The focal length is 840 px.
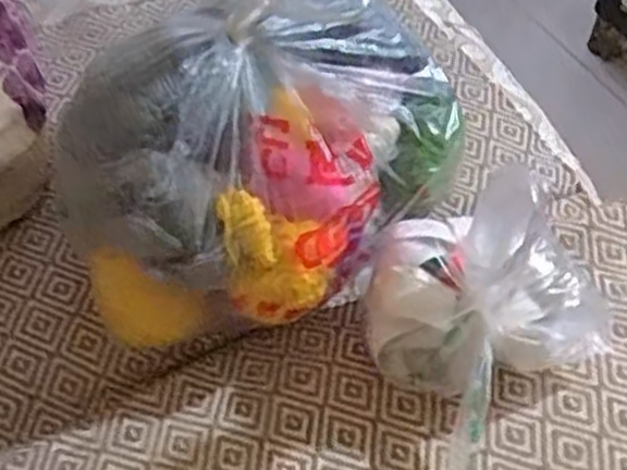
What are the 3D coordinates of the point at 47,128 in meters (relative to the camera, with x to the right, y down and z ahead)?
(-0.208, -0.083, 0.653)

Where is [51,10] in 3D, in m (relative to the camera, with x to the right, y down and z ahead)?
(-0.242, -0.208, 0.774)

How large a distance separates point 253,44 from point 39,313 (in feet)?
0.789

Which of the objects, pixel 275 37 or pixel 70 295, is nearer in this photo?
pixel 275 37

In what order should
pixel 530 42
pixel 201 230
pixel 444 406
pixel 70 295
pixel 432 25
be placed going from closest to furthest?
pixel 201 230 → pixel 444 406 → pixel 70 295 → pixel 432 25 → pixel 530 42

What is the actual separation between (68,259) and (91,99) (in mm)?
165

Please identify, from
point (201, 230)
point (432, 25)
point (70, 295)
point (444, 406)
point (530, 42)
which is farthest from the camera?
point (530, 42)

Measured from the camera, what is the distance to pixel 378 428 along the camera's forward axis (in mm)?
535

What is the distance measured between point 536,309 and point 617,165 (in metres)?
1.295

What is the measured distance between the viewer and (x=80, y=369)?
571 millimetres

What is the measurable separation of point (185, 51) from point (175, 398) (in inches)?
8.98

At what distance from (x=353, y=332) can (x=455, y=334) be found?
0.105 meters

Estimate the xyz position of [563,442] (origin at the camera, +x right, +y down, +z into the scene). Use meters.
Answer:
(0.157, 0.130, 0.525)

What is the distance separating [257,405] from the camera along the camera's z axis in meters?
0.550

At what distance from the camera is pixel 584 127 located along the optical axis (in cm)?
166.3

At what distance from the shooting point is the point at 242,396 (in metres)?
0.555

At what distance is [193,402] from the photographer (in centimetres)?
55.7

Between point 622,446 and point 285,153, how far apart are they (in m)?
0.277

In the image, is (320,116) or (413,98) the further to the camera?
(413,98)

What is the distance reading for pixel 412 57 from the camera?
23.30 inches

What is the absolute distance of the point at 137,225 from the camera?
1.597 ft

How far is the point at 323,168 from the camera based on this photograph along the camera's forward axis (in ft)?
1.604

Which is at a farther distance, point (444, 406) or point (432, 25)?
point (432, 25)
